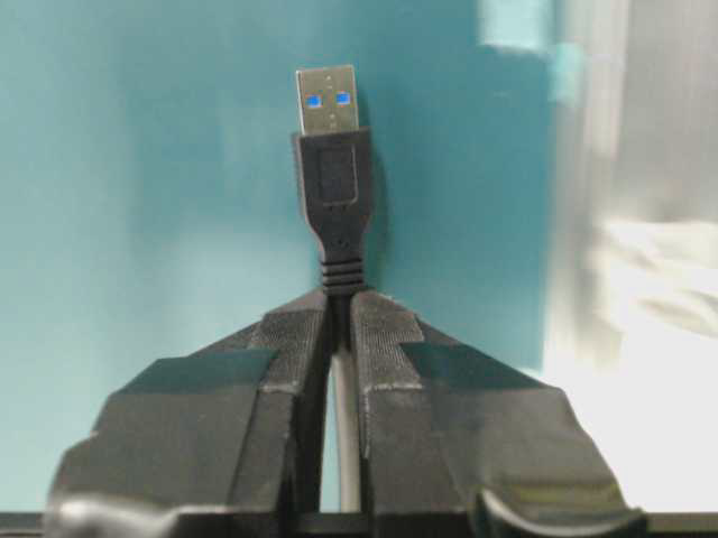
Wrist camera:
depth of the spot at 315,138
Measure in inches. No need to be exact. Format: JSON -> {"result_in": 6}
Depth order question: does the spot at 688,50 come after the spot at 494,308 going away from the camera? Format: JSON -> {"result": false}
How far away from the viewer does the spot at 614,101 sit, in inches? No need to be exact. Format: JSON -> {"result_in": 5}
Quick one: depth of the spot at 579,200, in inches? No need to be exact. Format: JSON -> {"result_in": 6}
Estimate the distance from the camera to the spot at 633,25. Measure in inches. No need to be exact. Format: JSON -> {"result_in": 5}
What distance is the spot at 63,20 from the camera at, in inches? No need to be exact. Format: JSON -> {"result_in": 6}
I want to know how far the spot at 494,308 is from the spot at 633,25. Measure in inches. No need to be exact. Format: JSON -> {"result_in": 3}
